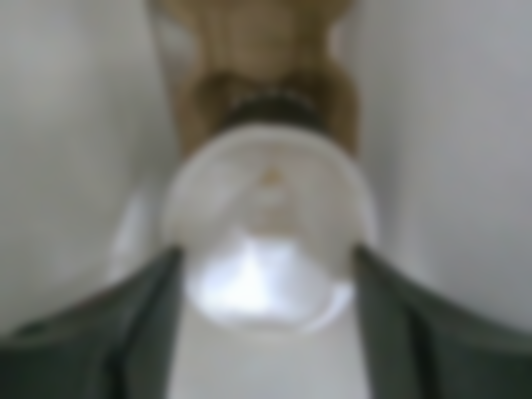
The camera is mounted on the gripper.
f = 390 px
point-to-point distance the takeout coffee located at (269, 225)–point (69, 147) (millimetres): 149
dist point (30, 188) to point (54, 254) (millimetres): 50
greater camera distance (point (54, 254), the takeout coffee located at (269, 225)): point (54, 254)
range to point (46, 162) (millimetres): 222
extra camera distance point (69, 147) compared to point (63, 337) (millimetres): 160
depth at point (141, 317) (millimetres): 96
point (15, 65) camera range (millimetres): 192
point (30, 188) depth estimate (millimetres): 222
